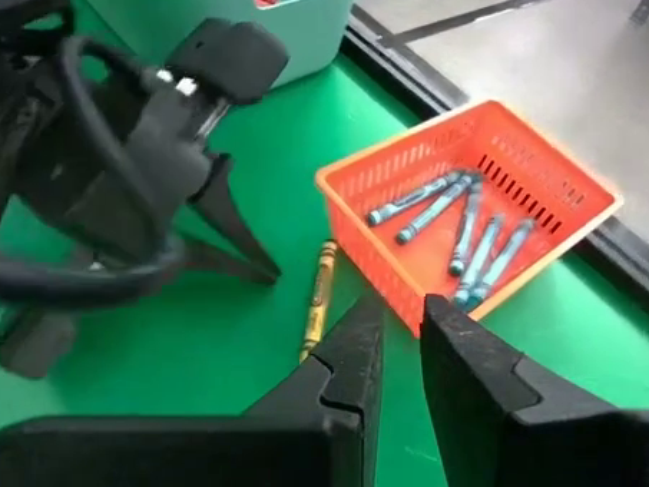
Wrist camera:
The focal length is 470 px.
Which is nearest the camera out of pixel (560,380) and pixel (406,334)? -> pixel (560,380)
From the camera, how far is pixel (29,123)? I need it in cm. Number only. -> 18.1
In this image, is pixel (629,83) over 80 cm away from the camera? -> yes
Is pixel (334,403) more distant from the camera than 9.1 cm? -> no
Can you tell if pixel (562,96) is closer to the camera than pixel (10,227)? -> no
